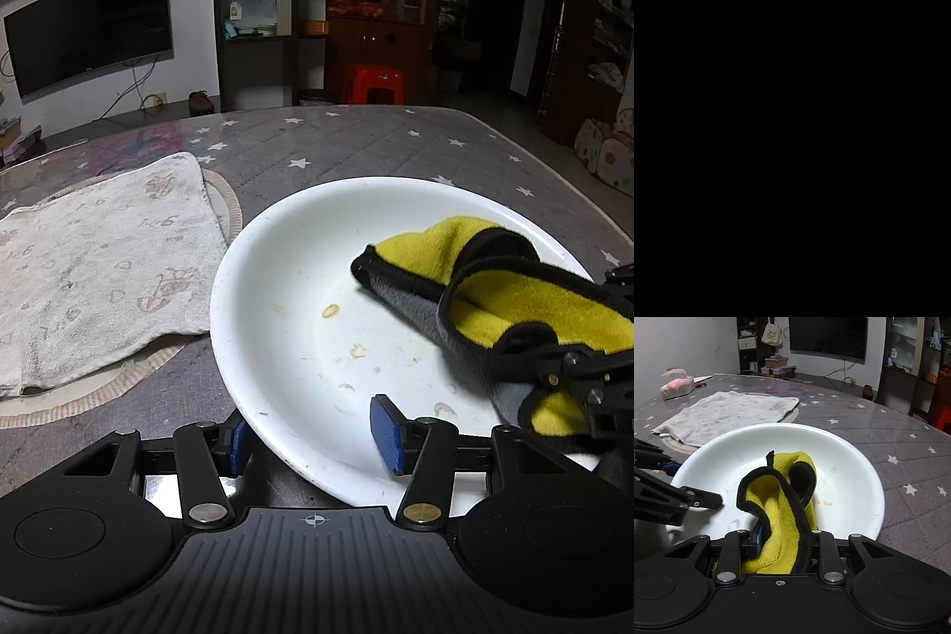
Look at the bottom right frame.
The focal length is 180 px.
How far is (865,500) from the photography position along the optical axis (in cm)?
17.1

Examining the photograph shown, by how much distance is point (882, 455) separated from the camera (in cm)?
28.3

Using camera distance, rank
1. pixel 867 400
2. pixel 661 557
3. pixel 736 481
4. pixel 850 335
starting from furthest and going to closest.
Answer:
pixel 850 335, pixel 867 400, pixel 736 481, pixel 661 557

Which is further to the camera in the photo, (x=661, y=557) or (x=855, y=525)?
(x=855, y=525)

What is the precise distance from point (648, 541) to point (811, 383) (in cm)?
210.8

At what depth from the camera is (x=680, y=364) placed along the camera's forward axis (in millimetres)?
1575

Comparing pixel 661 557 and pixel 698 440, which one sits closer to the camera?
pixel 661 557

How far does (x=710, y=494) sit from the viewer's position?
0.576 ft

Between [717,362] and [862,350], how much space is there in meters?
1.865

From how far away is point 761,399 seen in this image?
0.458 m

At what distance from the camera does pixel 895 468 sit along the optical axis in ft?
0.854

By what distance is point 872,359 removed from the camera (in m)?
1.679

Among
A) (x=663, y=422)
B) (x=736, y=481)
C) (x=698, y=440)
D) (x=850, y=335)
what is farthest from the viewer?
(x=850, y=335)

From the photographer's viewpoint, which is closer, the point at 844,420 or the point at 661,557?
the point at 661,557

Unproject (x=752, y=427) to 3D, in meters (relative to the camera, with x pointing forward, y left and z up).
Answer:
(0.252, 0.057, 0.069)

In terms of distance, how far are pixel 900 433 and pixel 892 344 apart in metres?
1.637

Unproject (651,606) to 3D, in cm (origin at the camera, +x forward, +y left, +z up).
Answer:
(3.0, 4.0, -3.8)

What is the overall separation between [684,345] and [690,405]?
6.404ft

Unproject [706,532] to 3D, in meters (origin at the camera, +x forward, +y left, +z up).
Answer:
(0.165, 0.088, -0.058)

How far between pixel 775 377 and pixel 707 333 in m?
1.139

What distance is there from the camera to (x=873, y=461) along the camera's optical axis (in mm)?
270

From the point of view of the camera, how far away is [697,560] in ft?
0.201

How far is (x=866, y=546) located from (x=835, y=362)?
244.6 cm
